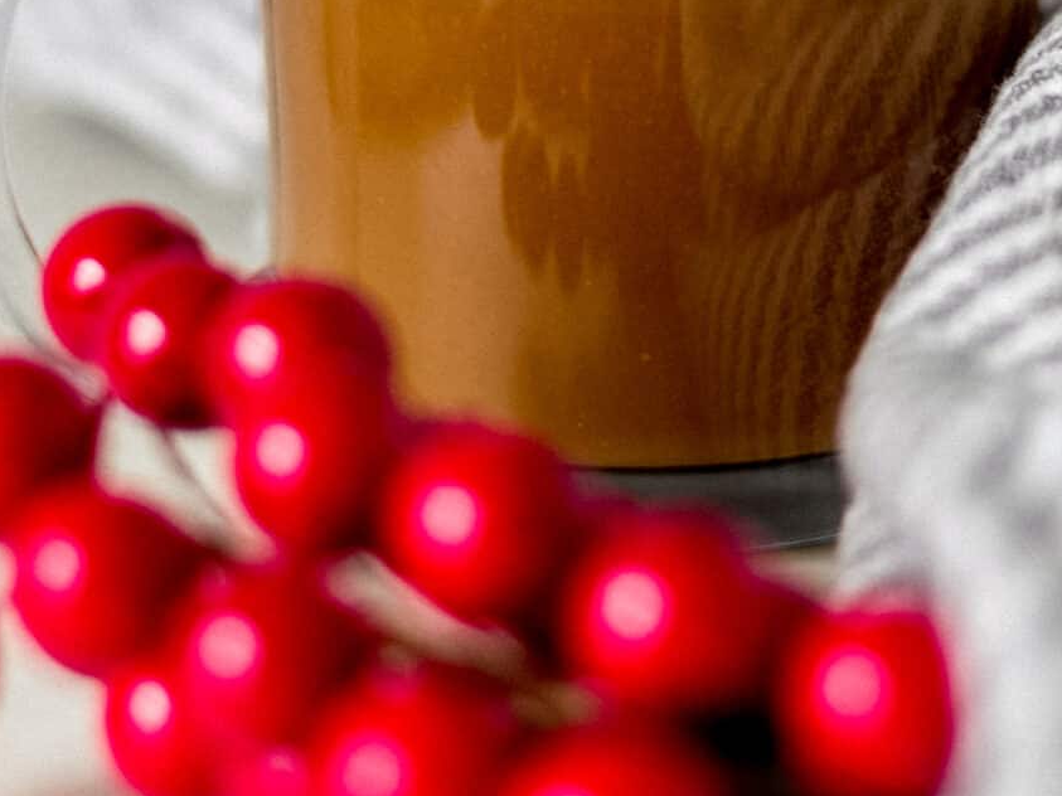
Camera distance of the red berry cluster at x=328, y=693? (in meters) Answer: About 0.367 m
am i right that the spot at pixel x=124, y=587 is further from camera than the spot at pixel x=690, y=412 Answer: No
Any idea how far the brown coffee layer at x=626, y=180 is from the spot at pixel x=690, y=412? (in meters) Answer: About 0.025 m
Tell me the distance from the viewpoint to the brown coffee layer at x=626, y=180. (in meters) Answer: About 0.452 m
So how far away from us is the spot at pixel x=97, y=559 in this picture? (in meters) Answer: About 0.387 m
